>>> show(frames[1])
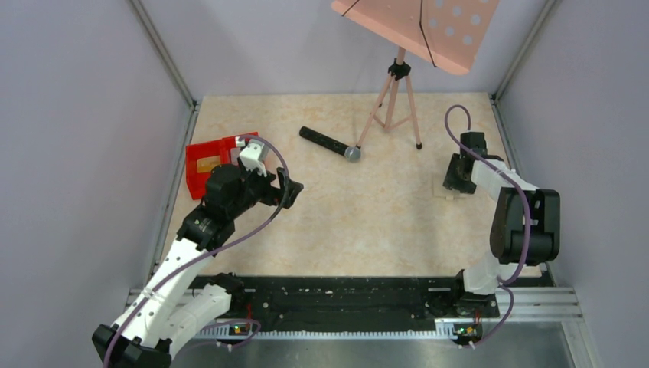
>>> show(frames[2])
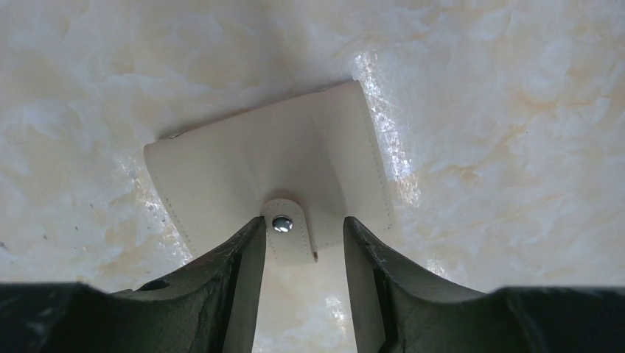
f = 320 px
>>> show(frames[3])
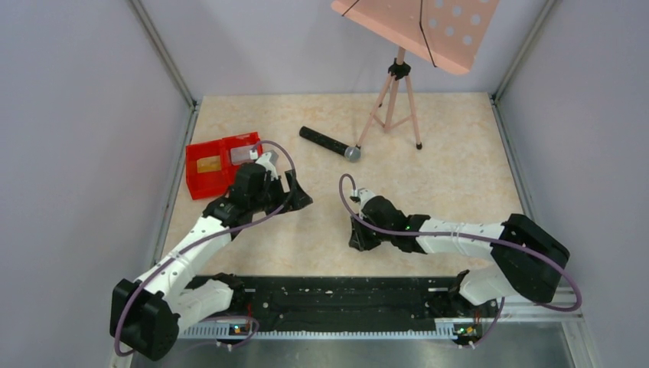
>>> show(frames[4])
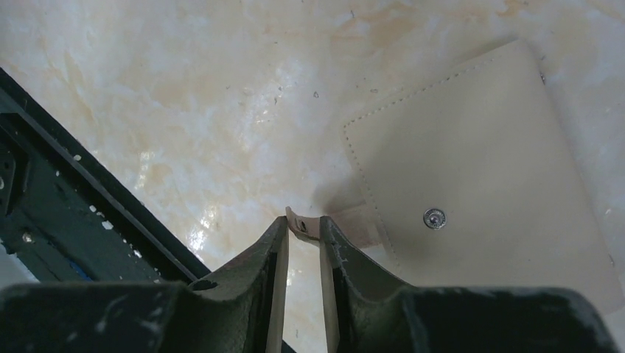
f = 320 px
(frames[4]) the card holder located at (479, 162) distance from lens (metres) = 0.125
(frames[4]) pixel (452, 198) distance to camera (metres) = 0.130
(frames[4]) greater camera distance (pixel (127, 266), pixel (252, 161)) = pixel (127, 266)
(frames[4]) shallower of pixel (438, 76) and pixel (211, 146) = pixel (438, 76)
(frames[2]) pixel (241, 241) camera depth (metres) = 0.107
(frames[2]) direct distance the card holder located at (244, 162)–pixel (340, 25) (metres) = 0.079
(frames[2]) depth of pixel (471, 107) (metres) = 0.155
